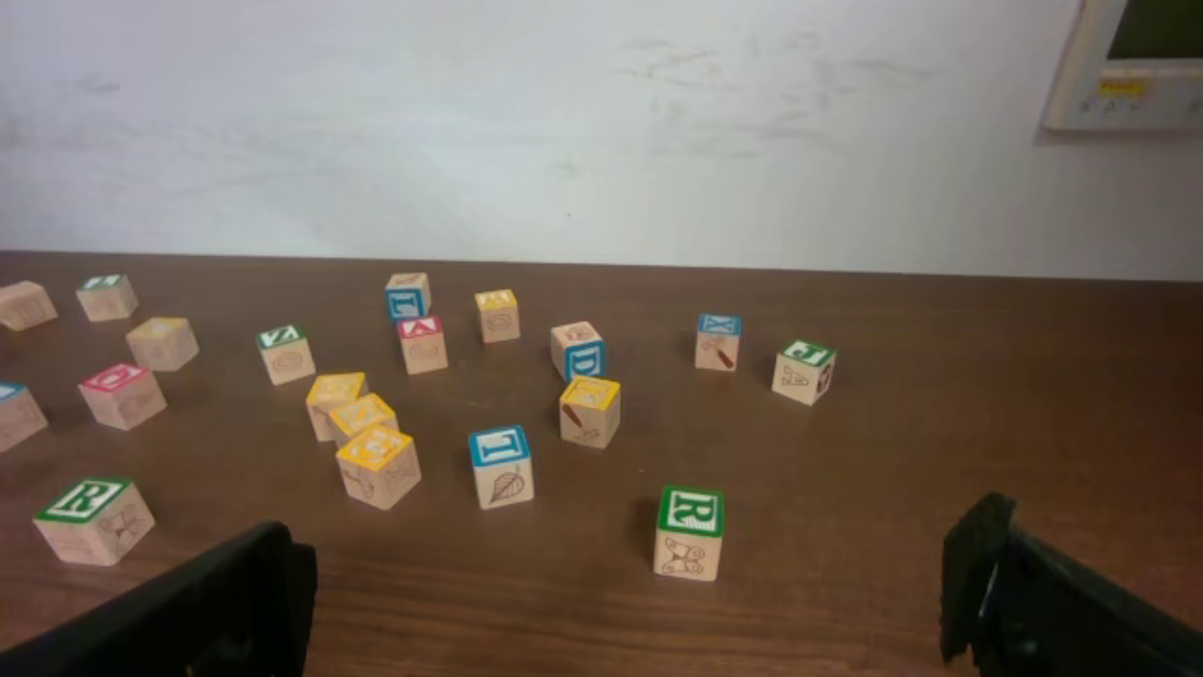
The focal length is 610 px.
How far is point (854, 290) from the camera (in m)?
0.591
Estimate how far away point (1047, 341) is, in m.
0.503
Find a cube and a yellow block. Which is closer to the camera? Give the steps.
Cube: at (98, 519), depth: about 29.5 cm
Yellow block: at (591, 393), depth: about 37.9 cm
Compare the depths: 29.5 < 37.9
Closer: cube
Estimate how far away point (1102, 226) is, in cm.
60.4
